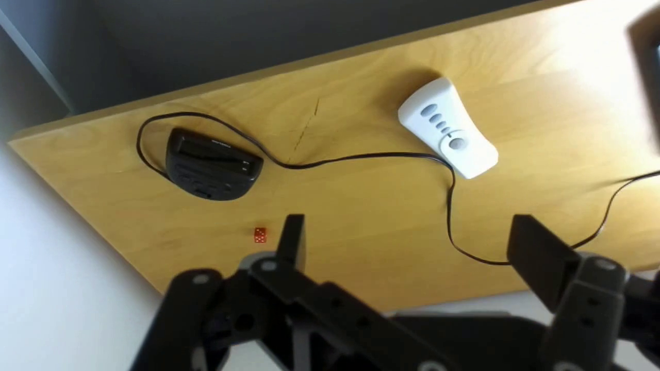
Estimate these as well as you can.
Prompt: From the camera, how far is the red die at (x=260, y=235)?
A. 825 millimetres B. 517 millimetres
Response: B. 517 millimetres

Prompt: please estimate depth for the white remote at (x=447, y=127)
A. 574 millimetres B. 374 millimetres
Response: B. 374 millimetres

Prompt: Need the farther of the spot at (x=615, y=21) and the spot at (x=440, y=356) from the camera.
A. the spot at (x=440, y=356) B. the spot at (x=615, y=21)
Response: B. the spot at (x=615, y=21)

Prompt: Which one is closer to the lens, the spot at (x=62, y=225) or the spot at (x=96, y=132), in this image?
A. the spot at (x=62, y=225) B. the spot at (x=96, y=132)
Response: B. the spot at (x=96, y=132)

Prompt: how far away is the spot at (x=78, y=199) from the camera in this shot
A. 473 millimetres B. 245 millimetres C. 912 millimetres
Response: A. 473 millimetres

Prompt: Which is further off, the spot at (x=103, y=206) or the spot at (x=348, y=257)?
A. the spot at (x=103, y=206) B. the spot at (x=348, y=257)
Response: B. the spot at (x=348, y=257)

